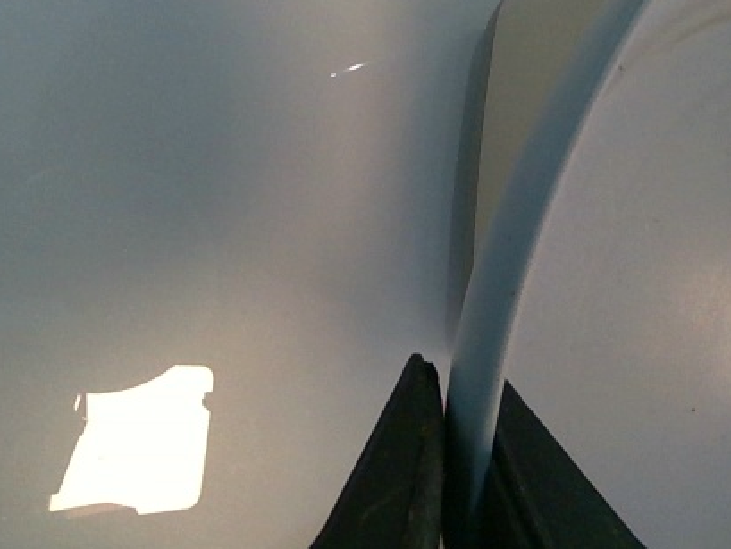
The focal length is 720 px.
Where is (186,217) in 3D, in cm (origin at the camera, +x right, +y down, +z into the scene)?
(-8.7, -2.8, 35.0)

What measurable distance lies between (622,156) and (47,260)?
0.268m

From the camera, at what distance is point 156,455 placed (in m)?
0.344

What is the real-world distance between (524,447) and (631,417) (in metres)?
0.062

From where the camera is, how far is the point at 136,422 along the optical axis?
33.8cm

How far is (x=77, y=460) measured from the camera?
0.324m

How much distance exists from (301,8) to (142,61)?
0.095m

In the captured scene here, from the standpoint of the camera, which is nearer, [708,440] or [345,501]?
[345,501]

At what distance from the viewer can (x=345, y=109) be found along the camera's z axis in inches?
15.62

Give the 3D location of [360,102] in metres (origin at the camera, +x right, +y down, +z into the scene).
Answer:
(-0.003, -0.098, 0.402)

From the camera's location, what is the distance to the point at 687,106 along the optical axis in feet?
0.426

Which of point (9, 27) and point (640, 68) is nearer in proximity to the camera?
point (640, 68)

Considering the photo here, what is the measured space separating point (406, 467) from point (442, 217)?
36.5 cm

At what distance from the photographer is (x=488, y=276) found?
8.5cm

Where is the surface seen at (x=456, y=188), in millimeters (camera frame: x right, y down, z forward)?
(57, -54, 440)

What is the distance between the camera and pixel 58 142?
0.316 m

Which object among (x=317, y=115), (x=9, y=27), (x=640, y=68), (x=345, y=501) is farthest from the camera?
(x=317, y=115)

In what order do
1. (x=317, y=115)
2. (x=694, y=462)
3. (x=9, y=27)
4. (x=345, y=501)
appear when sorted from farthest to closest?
(x=317, y=115), (x=9, y=27), (x=694, y=462), (x=345, y=501)

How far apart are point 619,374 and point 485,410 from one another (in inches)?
2.13

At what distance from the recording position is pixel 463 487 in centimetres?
8.4

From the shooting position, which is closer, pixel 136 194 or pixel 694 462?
pixel 694 462

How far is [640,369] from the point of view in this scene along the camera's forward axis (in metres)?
0.132

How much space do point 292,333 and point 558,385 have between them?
10.70 inches
